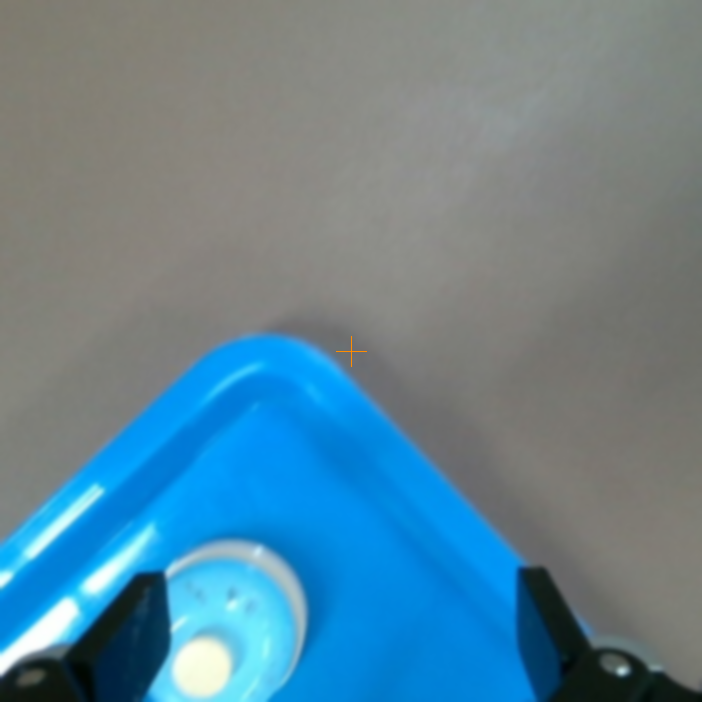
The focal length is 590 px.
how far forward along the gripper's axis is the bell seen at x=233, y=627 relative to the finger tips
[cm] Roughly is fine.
4
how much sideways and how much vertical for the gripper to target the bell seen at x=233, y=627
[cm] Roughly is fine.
4 left, 4 down
